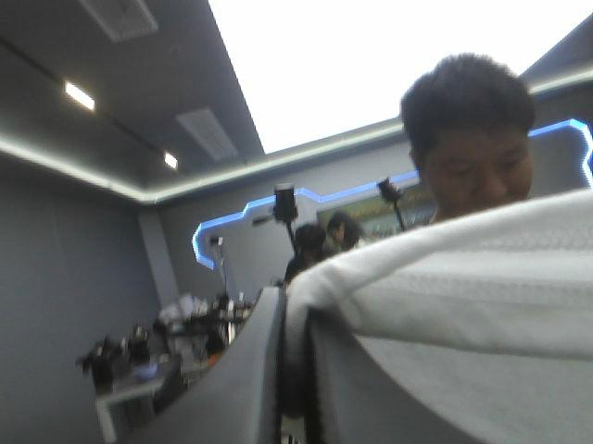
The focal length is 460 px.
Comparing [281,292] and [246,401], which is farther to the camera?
[281,292]

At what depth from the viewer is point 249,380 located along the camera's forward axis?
7.5cm

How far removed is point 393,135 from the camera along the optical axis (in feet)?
14.934

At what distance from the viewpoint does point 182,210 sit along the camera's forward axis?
4849mm

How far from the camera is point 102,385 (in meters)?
2.305

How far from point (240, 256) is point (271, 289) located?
4609 mm

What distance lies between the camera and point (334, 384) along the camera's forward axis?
0.074 m

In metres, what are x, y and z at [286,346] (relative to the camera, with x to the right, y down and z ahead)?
(-0.001, 0.033, 0.104)

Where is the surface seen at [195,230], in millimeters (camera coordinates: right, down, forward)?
(-1008, 329, 4785)

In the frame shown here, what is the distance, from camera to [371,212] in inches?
174.93

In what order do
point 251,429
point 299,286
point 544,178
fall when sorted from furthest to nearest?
point 544,178 → point 299,286 → point 251,429

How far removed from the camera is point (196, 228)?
15.704ft

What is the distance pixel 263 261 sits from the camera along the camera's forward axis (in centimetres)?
460.8

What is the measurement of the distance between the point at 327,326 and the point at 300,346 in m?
0.014

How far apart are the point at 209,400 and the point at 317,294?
4.3 cm

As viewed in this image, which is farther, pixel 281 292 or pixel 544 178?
pixel 544 178

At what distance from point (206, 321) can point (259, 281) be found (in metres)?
2.277

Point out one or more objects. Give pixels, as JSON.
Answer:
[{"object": "T-shirt", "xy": [463, 288]}]
